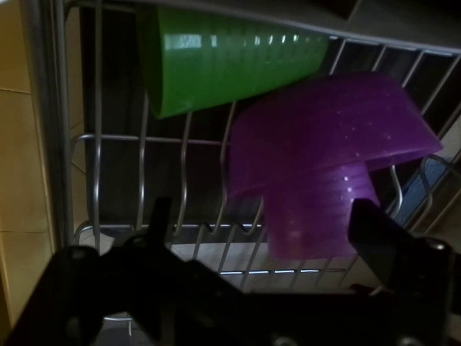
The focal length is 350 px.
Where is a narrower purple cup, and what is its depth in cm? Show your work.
Position in the image: (311, 221)
Edges: (263, 210), (408, 95)
Span in pixels = √((408 - 263)² + (210 - 95)²) = 185 px
Actual span ≈ 10.3 cm
Depth = focal length · actual span / span in pixels = 350 · 10.3 / 185 = 19.5 cm
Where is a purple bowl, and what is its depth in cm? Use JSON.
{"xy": [325, 125], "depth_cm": 17.0}
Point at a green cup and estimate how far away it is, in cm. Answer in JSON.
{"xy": [239, 62], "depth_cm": 15.3}
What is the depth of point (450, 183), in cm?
30.7
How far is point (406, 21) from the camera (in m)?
0.133
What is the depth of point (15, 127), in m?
0.278
